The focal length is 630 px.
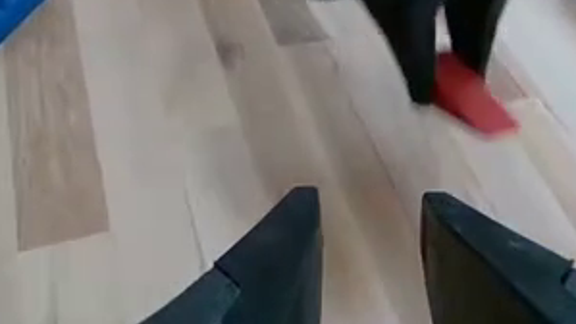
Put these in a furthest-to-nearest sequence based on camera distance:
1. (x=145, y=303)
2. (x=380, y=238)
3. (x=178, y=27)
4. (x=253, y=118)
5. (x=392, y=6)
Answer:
(x=178, y=27) → (x=253, y=118) → (x=380, y=238) → (x=145, y=303) → (x=392, y=6)

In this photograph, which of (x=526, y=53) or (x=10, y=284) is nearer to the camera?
(x=10, y=284)

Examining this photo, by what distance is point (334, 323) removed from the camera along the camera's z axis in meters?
0.329

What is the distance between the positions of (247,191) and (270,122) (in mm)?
54

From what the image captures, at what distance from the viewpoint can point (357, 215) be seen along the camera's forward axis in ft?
1.206

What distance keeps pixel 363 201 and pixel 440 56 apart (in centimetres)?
9.6

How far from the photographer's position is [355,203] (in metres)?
0.372

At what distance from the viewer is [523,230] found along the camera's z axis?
1.227 feet

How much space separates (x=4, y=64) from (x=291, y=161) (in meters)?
0.194

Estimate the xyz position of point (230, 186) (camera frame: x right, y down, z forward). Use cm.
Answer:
(-3.3, 1.3, 37.0)

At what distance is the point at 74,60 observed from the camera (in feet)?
1.349

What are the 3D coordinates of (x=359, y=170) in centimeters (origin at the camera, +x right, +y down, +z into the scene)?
(4.4, 0.5, 38.6)

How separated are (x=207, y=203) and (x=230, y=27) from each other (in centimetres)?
14.5

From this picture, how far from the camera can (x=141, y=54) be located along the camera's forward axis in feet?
1.377

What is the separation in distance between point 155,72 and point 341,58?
5.09 inches

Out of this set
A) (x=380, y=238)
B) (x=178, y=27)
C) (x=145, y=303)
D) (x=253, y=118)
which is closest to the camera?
(x=145, y=303)

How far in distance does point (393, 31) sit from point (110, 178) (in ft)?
0.587

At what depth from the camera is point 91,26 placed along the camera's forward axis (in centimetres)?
43.0

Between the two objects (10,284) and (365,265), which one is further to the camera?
(365,265)

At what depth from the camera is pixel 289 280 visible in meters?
0.073

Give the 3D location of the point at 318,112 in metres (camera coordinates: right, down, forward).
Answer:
(0.020, -0.033, 0.408)

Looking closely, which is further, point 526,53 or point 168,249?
point 526,53

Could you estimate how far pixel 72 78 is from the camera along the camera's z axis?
40.2 cm
